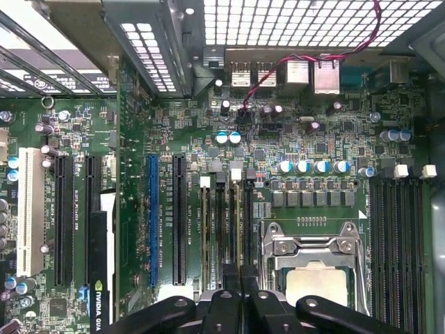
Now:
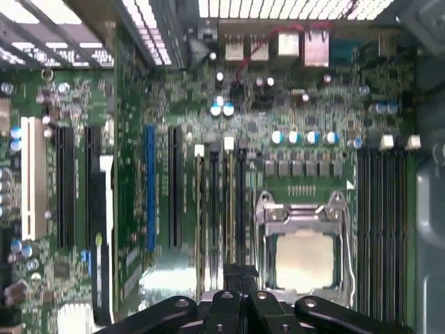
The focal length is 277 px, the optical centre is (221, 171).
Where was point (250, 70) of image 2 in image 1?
[257, 97]
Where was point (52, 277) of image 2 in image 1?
[48, 316]
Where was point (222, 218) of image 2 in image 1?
[228, 251]
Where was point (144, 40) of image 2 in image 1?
[147, 68]
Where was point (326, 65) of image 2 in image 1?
[337, 92]
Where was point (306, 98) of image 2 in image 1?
[316, 126]
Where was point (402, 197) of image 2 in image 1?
[418, 227]
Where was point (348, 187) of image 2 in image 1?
[360, 217]
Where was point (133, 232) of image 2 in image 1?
[135, 273]
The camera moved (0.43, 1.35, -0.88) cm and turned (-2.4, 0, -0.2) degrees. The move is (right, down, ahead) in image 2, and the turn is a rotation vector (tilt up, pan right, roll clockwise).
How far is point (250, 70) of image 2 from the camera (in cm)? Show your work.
In image 1: (257, 97)
Lens distortion: small
Corrected for the turn = (257, 97) rotated by (2.4, 0, 0.2) degrees = (258, 85)
Disparity in y = 85 - 70 = 15 px
Pixels from centre = 85 - 171 = -86 px
Depth = (focal length * move down - pixels from centre * move ahead) / disparity = (277 * 1.35 - (-86) * (-0.88)) / 15 = (373.95 - 75.68) / 15 = 298.27 / 15 = 19.9 cm
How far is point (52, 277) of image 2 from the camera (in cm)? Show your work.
In image 1: (48, 316)
Lens distortion: small
Corrected for the turn = (48, 316) rotated by (2.4, 0, 0.2) degrees = (51, 301)
Disparity in y = 301 - 277 = 24 px
Pixels from centre = 301 - 171 = 130 px
Depth = (focal length * move down - pixels from centre * move ahead) / disparity = (277 * 1.35 - 130 * (-0.88)) / 24 = (373.95 - (-114.4)) / 24 = 488.35 / 24 = 20.3 cm
